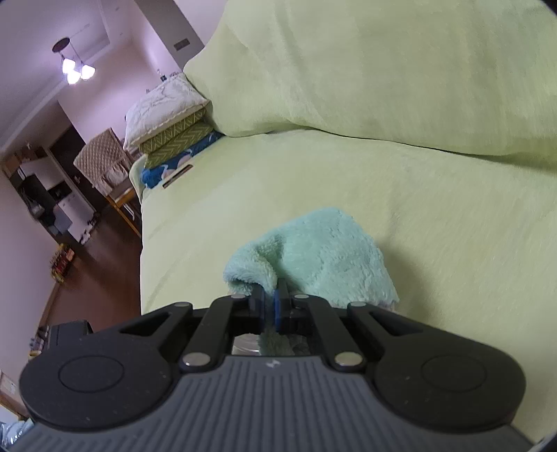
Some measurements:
(1) In this image, is pixel (x=433, y=123) over 10 centimetres away from the camera? (yes/no)
Solution: yes
(2) In this image, is pixel (x=63, y=125) over 700 centimetres away from the camera? (yes/no)
Solution: no
(3) In this image, is pixel (x=490, y=229) over 9 centimetres away from the camera? (yes/no)
Solution: yes
(4) In this image, is pixel (x=364, y=212) over 50 centimetres away from the camera? (yes/no)
Solution: no
(5) In this image, is pixel (x=419, y=180) over 20 centimetres away from the camera? (yes/no)
Solution: yes
(6) In this image, is pixel (x=158, y=92) over 53 centimetres away from the camera? (yes/no)
Solution: yes
(7) Distance from pixel (x=419, y=180) to pixel (x=433, y=123)? No need to be exact.
Solution: Best guess: 10 centimetres.
